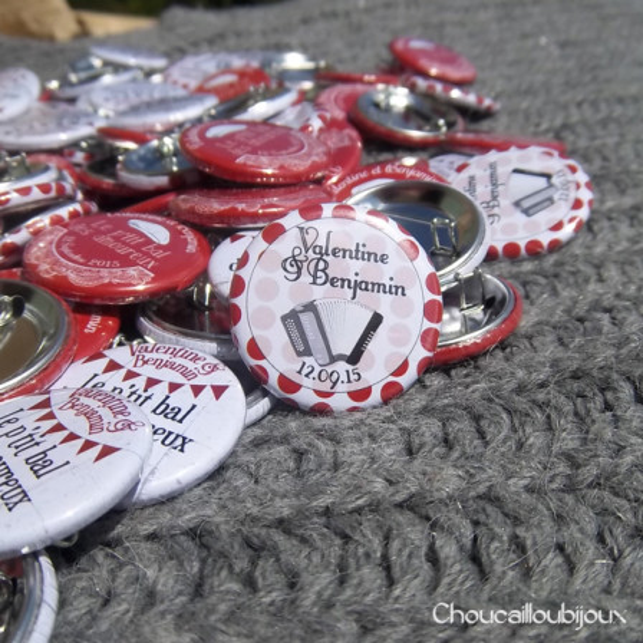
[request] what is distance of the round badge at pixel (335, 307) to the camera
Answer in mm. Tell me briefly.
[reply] About 196 mm.
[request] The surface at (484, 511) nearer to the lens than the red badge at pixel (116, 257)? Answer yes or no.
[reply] Yes
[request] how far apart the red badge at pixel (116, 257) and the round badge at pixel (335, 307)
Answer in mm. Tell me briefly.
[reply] 39 mm or so.
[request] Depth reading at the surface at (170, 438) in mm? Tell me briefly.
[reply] The camera is 181 mm from the surface at (170, 438).
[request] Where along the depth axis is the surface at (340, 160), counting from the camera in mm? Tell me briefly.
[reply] I'd estimate 245 mm.
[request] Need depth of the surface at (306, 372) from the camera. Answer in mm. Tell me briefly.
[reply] Its depth is about 193 mm.
